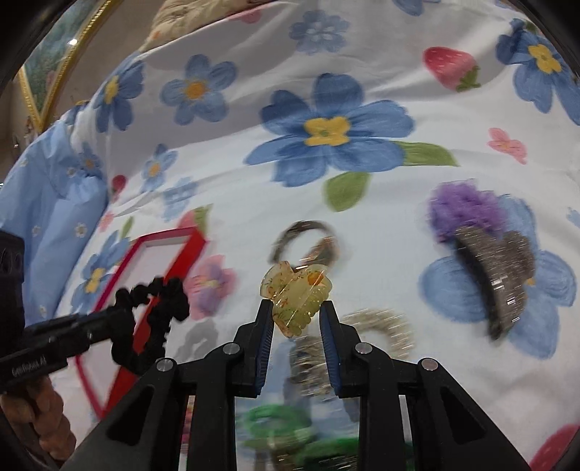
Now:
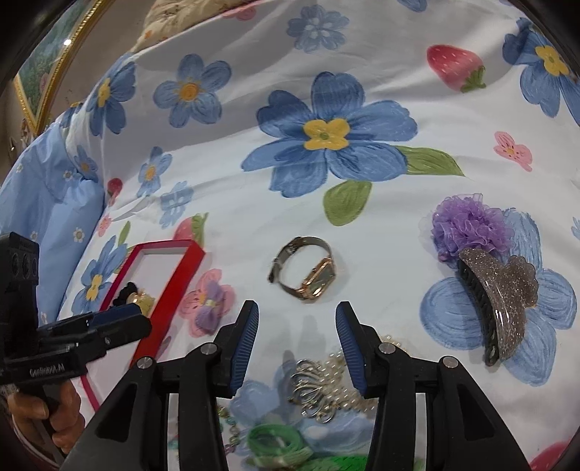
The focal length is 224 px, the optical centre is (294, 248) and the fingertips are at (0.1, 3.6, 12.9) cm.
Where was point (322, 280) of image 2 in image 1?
[323, 259]
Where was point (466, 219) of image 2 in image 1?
[460, 200]
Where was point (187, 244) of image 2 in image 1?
[189, 232]
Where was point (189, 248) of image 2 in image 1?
[191, 237]
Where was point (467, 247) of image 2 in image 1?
[462, 226]
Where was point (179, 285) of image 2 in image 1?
[180, 272]
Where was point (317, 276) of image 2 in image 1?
[317, 255]
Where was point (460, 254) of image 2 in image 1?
[456, 233]
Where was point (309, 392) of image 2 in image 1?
[310, 368]
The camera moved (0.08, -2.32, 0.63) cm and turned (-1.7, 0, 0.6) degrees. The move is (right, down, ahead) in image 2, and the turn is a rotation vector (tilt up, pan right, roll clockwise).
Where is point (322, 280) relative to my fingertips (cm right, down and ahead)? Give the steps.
In image 1: (323, 259)
Lens distortion: small
With the camera's turn undone = (323, 259) rotated by (1.7, 0, -0.6) degrees = (323, 252)
Parallax in y = 252 - 280 = -28 px
Pixels from centre = 252 - 248 = 4 px
Depth = (focal length * move down - pixels from centre * move ahead) / parallax = (224 * (-2.32) - 4 * 0.63) / (-28) = (-519.68 - 2.52) / (-28) = -522.2 / (-28) = 18.7 cm
Right of the camera = (x - centre x) * depth / focal length = (322 - 294) * 18.7 / 224 = 2.3 cm
Down from the camera = (y - centre y) * depth / focal length = (280 - 248) * 18.7 / 224 = 2.7 cm
From the fingertips = (right, down, depth) - fingertips = (2.3, 2.7, 18.7) - (0.1, 3.6, 12.9) = (2.2, -0.9, 5.8) cm
Between the fingers? no
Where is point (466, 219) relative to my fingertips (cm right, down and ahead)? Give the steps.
In image 1: (460, 200)
Lens distortion: too large to triangulate
Estimated depth ~ 14.7 cm
Right of the camera ~ 14.5 cm
Down from the camera ~ -2.5 cm
From the fingertips = (right, down, depth) - fingertips = (14.5, -2.5, 14.7) - (0.1, 3.6, 12.9) = (14.4, -6.1, 1.8) cm
Between the fingers? no
